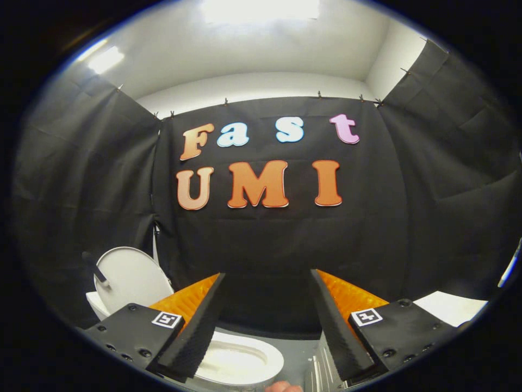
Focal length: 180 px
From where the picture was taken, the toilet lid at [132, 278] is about 47.2 cm away.
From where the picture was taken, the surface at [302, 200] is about 108.5 cm away.
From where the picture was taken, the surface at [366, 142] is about 105.7 cm away.
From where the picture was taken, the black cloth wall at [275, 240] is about 109.3 cm away.
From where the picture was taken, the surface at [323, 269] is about 99.7 cm away.
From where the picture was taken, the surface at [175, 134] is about 149.6 cm away.
